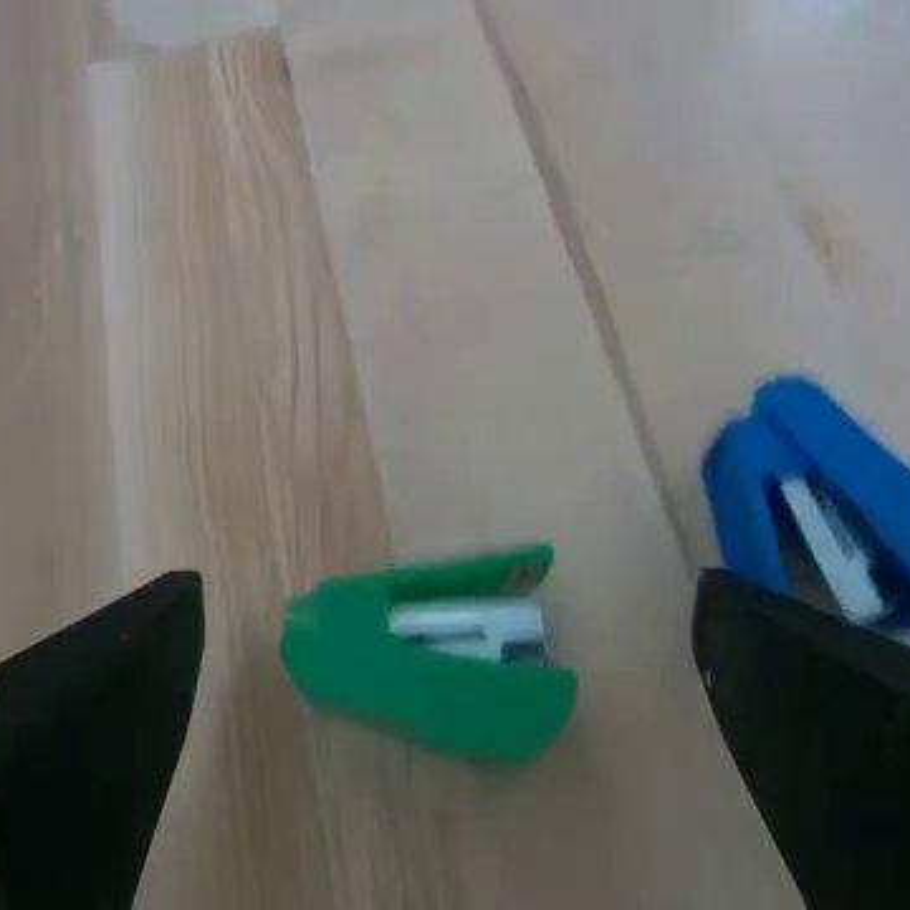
> How much jaw opening does the green stapler at (430, 653) require?
33 mm
> Where along the depth axis is the blue stapler at (837, 506), counting from the camera?
114 mm
